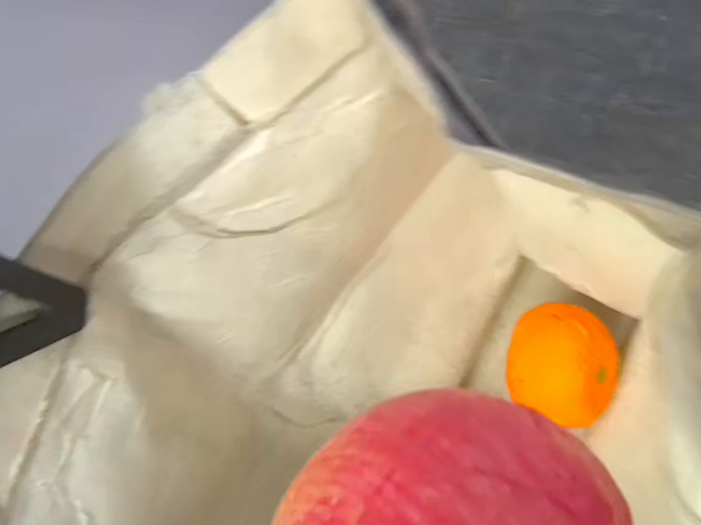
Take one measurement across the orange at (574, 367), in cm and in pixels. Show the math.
Actual size ≈ 6.4 cm
Endpoints: (509, 346), (617, 382)
Size in the image = √((617 - 509)² + (382 - 346)²) = 114 px
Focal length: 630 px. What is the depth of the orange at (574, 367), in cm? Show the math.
Depth = focal length × actual size / size in the image = 630 × 6.4 / 114 = 35.4 cm
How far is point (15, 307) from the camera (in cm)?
23.0
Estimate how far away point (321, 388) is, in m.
0.361
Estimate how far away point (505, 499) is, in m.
0.082
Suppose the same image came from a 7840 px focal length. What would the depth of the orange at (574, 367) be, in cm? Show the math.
Depth = focal length × actual size / size in the image = 7840 × 6.4 / 114 = 440.1 cm
